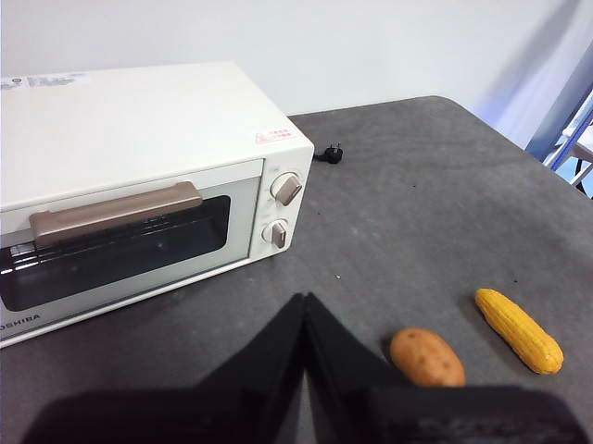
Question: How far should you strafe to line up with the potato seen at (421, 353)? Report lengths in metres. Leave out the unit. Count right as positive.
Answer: +0.13

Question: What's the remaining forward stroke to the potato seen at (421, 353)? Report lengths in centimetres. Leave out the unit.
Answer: 29

